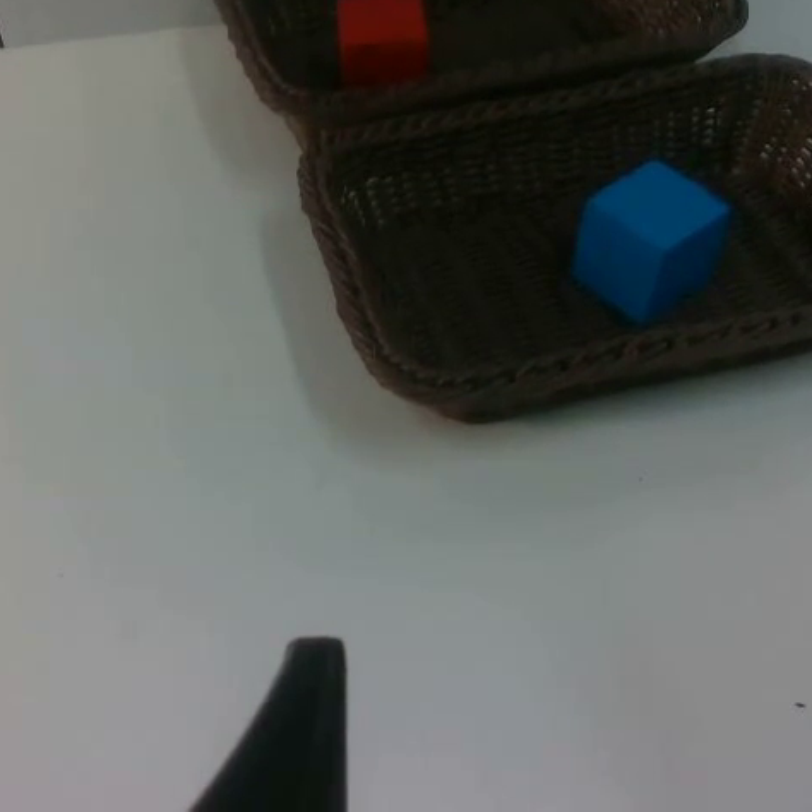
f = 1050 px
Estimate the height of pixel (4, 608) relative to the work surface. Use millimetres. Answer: 0 millimeters
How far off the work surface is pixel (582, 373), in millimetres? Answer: 60 millimeters
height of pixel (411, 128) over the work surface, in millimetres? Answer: 63 millimeters
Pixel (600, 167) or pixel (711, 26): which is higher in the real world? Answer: Pixel (711, 26)
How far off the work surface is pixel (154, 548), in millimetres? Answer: 0 millimeters
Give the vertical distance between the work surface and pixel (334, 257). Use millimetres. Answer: 63 millimeters
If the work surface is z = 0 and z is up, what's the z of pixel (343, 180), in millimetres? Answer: 50 millimeters
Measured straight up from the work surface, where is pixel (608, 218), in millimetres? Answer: 62 millimeters
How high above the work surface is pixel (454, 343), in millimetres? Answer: 16 millimeters
